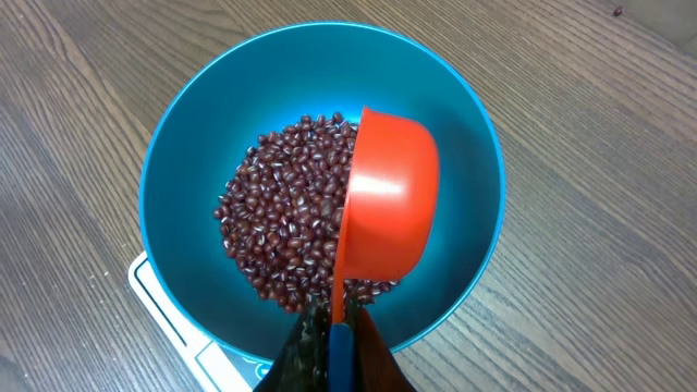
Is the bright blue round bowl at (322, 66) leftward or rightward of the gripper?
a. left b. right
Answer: a. left
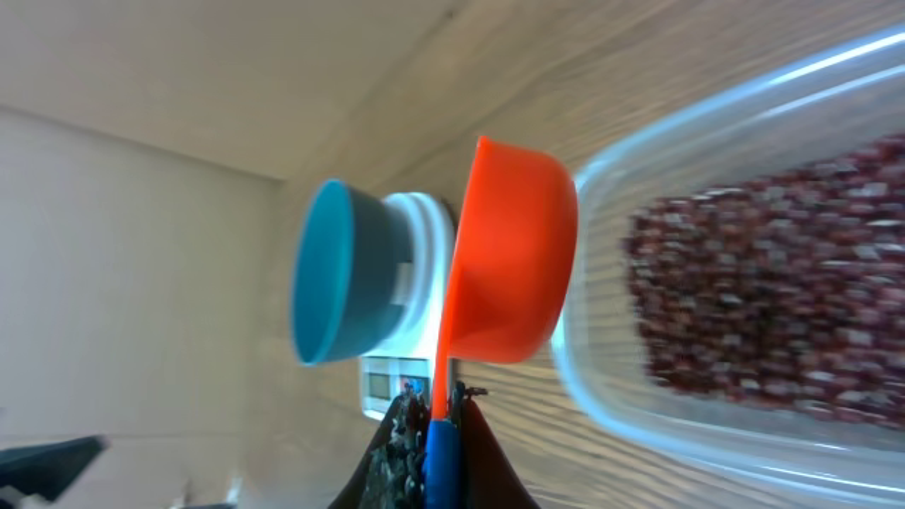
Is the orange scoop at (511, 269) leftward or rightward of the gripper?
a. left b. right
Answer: b. right
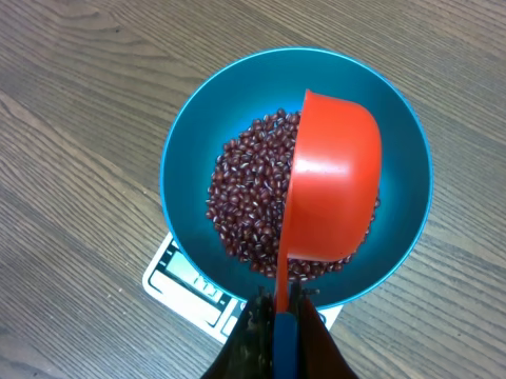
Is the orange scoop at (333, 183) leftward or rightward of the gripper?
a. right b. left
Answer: a. right
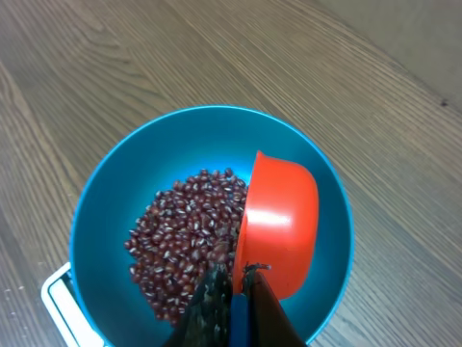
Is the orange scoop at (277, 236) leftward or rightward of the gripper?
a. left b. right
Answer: b. right
